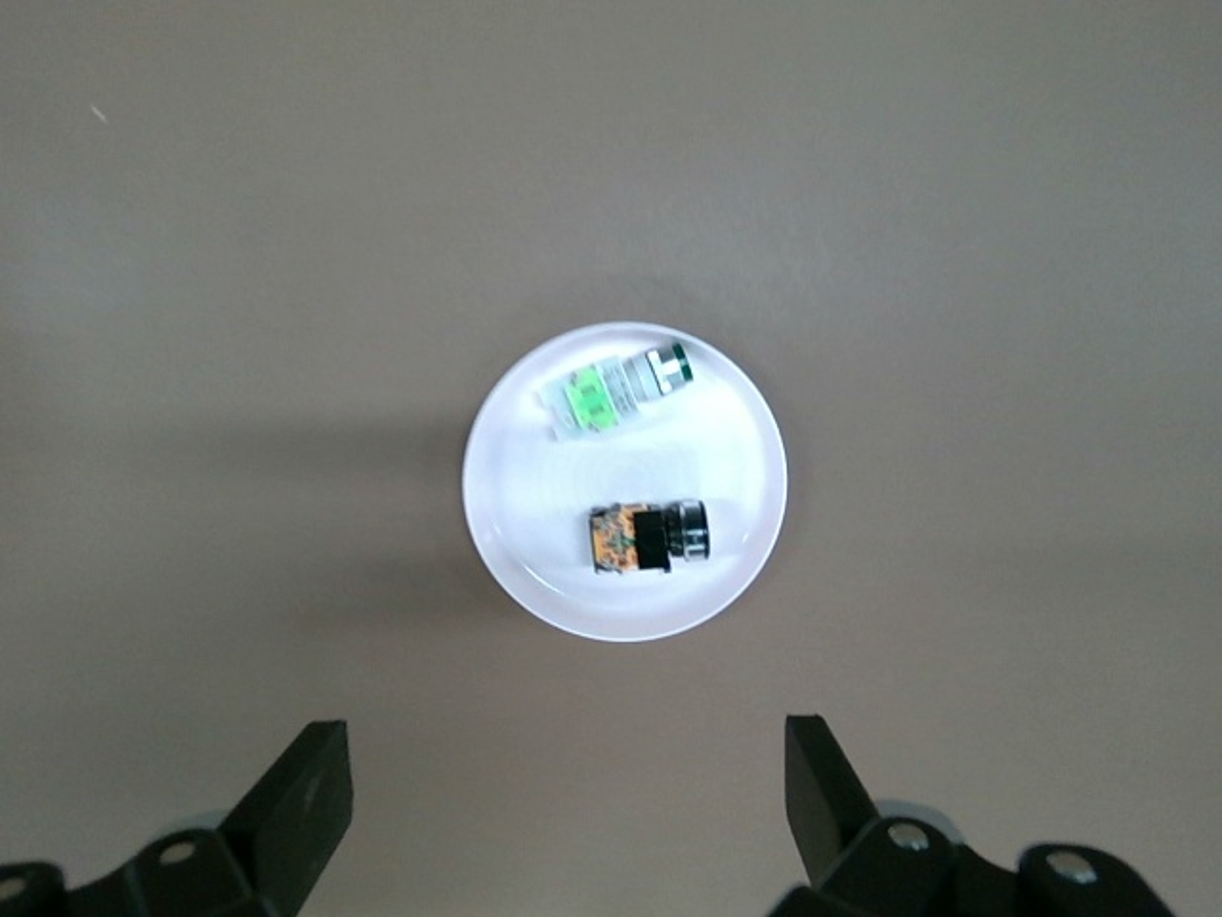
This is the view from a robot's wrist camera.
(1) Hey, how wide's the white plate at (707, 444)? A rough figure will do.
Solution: about 7 inches
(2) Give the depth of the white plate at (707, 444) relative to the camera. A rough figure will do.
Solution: about 17 inches
